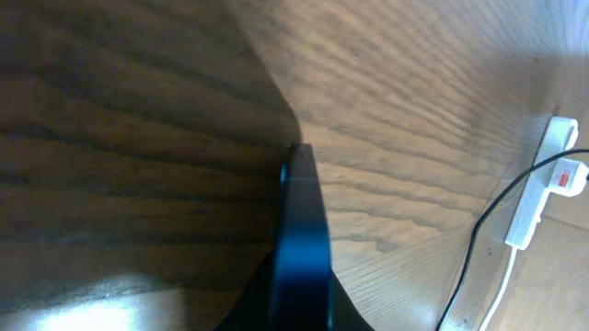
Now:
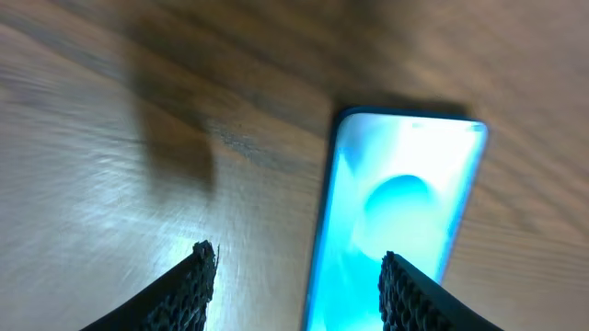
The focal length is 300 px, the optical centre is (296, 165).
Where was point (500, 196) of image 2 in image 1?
[362, 236]
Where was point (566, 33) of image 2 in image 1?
[393, 60]
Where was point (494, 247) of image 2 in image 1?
[366, 280]
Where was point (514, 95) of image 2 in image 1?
[357, 136]
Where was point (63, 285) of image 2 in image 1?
out of view
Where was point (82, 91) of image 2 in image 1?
out of view
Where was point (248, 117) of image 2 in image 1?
out of view
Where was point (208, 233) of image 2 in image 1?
out of view
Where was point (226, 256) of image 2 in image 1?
out of view
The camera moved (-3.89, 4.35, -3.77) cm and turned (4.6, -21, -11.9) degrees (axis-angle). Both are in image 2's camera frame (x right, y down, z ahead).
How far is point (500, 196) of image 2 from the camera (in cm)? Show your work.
Same point in image 1: (362, 236)
Lens distortion: small
With the camera's turn undone = (362, 236) rotated by (-4.6, 21, 11.9) degrees = (473, 303)
Parallax in y = 303 - 196 = 107 px
Pixels from centre = 303 - 165 = 138 px
Depth = (focal length * move down - pixels from centre * move ahead) / parallax = (300 * 4.35 - 138 * (-3.77)) / 107 = (1305 - (-520.26)) / 107 = 1825.26 / 107 = 17.1 cm
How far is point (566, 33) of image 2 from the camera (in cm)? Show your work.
Same point in image 1: (393, 60)
Lens distortion: small
With the camera's turn undone = (393, 60) rotated by (-4.6, 21, 11.9) degrees = (556, 105)
Parallax in y = 105 - 33 = 72 px
Pixels from centre = 105 - 165 = -60 px
Depth = (focal length * move down - pixels from centre * move ahead) / parallax = (300 * 4.35 - (-60) * (-3.77)) / 72 = (1305 - 226.2) / 72 = 1078.8 / 72 = 15.0 cm
